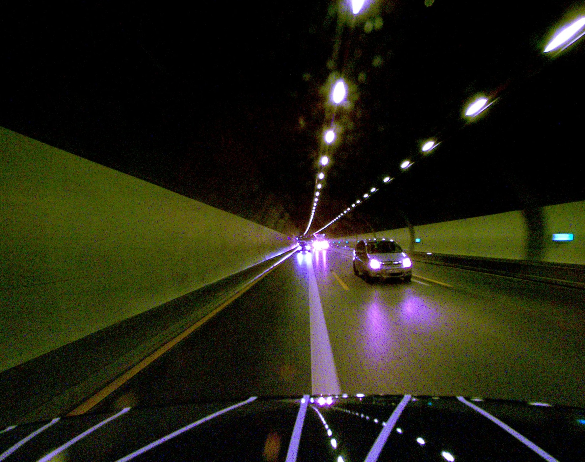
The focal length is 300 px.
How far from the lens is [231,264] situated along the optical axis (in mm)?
14880

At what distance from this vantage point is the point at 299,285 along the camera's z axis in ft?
38.2

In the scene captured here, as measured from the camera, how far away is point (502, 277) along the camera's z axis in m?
11.0

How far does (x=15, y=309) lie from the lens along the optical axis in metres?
4.10

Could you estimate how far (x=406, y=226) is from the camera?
1492 inches

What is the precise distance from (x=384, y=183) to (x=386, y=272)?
2112 cm

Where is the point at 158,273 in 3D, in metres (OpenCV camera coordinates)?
(-3.43, 1.12, 7.85)

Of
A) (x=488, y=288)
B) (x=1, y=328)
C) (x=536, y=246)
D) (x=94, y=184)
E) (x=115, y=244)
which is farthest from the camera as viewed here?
(x=536, y=246)

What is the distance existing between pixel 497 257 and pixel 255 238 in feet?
55.3

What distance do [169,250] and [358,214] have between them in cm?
5073

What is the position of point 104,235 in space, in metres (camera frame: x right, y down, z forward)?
(-3.64, 0.10, 6.04)

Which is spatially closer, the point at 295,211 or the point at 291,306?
the point at 291,306

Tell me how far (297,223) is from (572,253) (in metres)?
49.5

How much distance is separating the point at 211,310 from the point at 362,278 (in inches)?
280

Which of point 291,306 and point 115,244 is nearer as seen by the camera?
point 115,244

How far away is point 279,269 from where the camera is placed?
18.8 metres

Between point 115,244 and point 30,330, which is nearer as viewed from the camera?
point 30,330

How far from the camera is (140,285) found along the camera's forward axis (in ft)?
22.8

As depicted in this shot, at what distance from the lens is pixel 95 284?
221 inches

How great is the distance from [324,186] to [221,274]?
2386cm

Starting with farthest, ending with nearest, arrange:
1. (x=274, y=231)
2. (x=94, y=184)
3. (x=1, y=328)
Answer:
(x=274, y=231)
(x=94, y=184)
(x=1, y=328)

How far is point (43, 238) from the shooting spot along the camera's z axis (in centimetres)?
469

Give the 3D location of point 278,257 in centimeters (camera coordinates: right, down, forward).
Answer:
(-133, 279, 3080)
